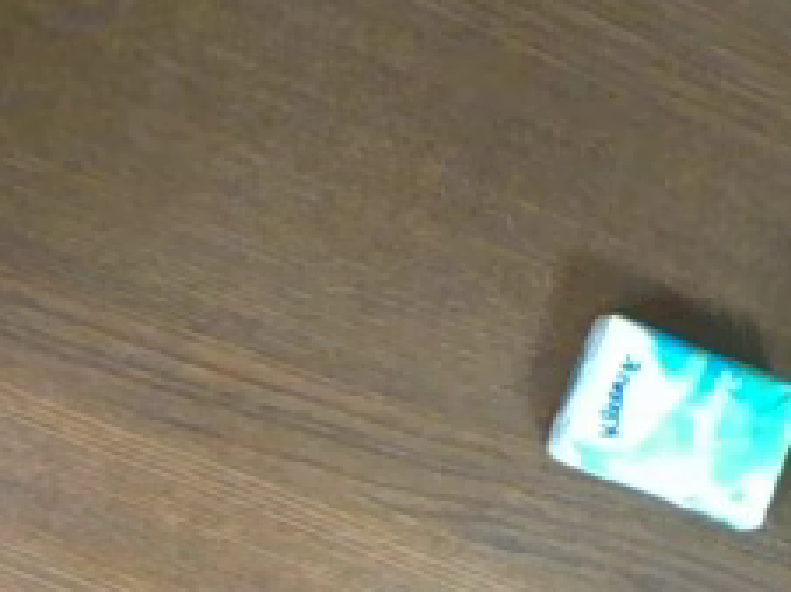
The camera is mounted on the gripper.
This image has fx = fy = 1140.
Set the gripper width for the small teal pack seen at column 677, row 422: how wide is it? Roughly is fine.
about 0.05 meters
